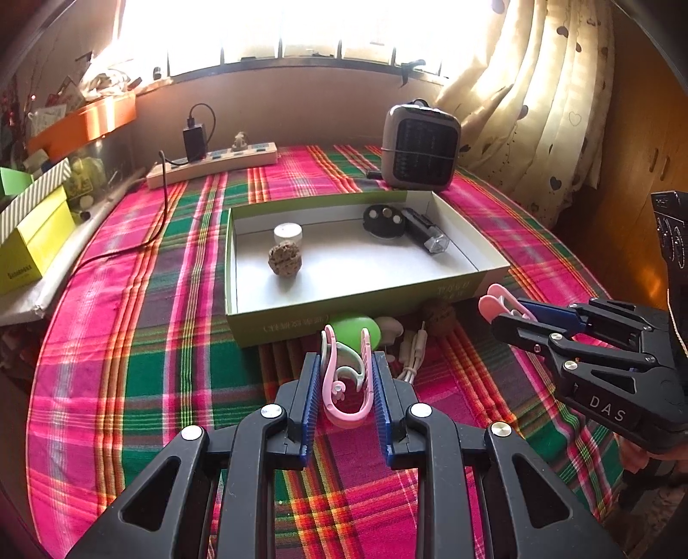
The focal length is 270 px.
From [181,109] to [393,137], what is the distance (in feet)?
1.663

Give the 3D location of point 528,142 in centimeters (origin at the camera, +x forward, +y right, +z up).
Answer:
(55.9, 55.7, 45.3)

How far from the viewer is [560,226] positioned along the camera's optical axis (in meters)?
0.757

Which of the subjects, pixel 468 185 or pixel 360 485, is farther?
pixel 468 185

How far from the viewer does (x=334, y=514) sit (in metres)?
0.106

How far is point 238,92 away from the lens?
445 millimetres

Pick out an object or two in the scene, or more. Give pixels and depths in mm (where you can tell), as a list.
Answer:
- shallow green-sided box (324, 316): 173 mm
- pink clip (346, 383)
- plaid cloth (142, 344): 164 mm

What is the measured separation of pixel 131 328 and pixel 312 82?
60.9 centimetres

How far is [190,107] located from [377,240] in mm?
567

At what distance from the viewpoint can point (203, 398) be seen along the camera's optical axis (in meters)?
0.145

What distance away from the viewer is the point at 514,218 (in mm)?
375

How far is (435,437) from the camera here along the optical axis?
6.4 cm

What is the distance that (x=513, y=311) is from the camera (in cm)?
15.2

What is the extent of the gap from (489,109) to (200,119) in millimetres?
687

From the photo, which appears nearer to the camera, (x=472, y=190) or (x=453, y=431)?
(x=453, y=431)

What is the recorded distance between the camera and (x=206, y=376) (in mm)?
157

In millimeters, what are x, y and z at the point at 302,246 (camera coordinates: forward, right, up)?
(256, -41, 45)
